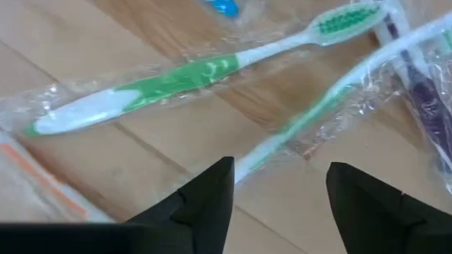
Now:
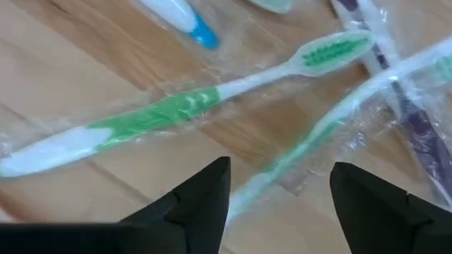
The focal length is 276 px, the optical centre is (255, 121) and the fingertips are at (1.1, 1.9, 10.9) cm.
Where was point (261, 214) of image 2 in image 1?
[272, 176]
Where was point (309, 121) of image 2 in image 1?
[320, 87]
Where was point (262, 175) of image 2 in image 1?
[273, 138]
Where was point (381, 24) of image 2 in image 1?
out of view
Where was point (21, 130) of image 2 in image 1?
[55, 91]
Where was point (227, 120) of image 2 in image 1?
[243, 85]
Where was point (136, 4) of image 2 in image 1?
out of view
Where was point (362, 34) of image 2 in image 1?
[375, 4]
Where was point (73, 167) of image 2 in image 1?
[102, 126]
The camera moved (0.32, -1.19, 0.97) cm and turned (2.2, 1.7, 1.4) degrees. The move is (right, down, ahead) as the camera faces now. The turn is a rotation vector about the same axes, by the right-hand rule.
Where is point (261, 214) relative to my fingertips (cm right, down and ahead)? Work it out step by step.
In image 1: (272, 176)
Lens distortion: small
With the camera's turn undone = (272, 176) rotated by (-2.2, -1.7, -1.4) degrees = (265, 187)
Parallax in y = 187 - 214 = -27 px
Pixels from centre = 187 - 121 = 66 px
Depth = (focal length * move down - pixels from centre * move ahead) / parallax = (276 * (-1.19) - 66 * 0.97) / (-27) = (-328.44 - 64.02) / (-27) = -392.46 / (-27) = 14.5 cm
Right of the camera = (x - centre x) * depth / focal length = (261 - 255) * 14.5 / 276 = 0.3 cm
Down from the camera = (y - centre y) * depth / focal length = (214 - 121) * 14.5 / 276 = 4.9 cm
Offset = (right, down, depth) - fingertips = (0.3, 4.9, 14.5) - (1.1, 1.9, 10.9) = (-0.8, 3.0, 3.6) cm
Is that point where the fingertips would close? no
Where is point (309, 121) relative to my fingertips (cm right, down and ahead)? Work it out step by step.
In image 1: (320, 87)
Lens distortion: small
With the camera's turn undone = (320, 87) rotated by (-2.2, -1.7, -1.4) degrees = (310, 96)
Parallax in y = 96 - 121 = -25 px
Pixels from centre = 96 - 121 = -25 px
Depth = (focal length * move down - pixels from centre * move ahead) / parallax = (276 * (-1.19) - (-25) * 0.97) / (-25) = (-328.44 - (-24.25)) / (-25) = -304.19 / (-25) = 12.2 cm
Right of the camera = (x - centre x) * depth / focal length = (309 - 255) * 12.2 / 276 = 2.4 cm
Down from the camera = (y - centre y) * depth / focal length = (121 - 121) * 12.2 / 276 = 0.0 cm
Offset = (right, down, depth) - fingertips = (2.4, 0.0, 12.2) - (1.1, 1.9, 10.9) = (1.3, -1.9, 1.3) cm
Is that point where the fingertips would close? no
